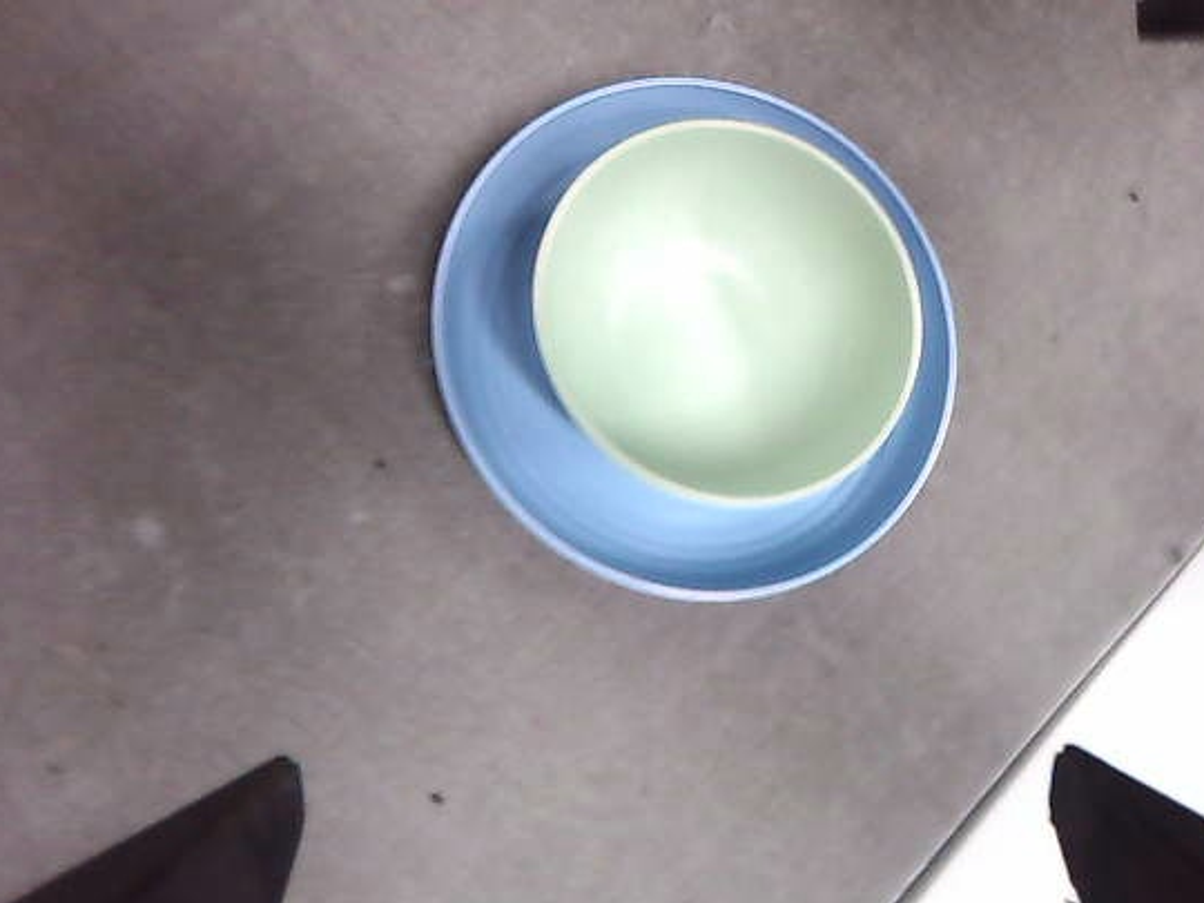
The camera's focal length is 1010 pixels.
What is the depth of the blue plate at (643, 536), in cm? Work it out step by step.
Physical span: about 20.0 cm
Edges: (502, 148), (884, 529)
Span in pixels = sqrt((884 - 502)^2 + (529 - 148)^2) = 540 px
Distance from the camera = focal length * physical span / span in pixels = 1010 * 20.0 / 540 = 37.4 cm
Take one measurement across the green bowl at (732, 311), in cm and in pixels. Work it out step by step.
Physical span: about 13.2 cm
Edges: (726, 121), (726, 500)
Span in pixels = 500 - 121 = 379 px
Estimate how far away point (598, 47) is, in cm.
41.0
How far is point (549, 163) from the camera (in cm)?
38.5
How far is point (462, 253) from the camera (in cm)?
36.9
